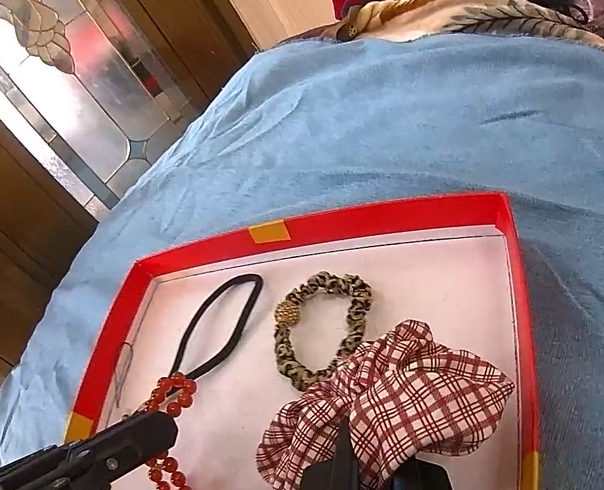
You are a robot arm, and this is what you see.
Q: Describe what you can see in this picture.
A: A shallow red-edged box with a white inside holds a black hair tie, a small patterned scrunchie, a large plaid scrunchie and a string of orange-red beads. Dark gripper parts reach in from the bottom of the view. Behind the box are blue fabric and a wooden door with decorative glass.
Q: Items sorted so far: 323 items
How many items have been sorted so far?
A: So far, 323 items have been sorted.
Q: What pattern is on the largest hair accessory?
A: Red and cream plaid
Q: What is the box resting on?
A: The box is resting on a blue cloth.
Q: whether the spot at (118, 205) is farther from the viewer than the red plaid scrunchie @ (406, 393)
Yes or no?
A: Yes.
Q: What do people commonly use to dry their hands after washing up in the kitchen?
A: A kitchen towel
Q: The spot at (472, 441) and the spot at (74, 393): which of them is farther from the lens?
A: The spot at (74, 393).
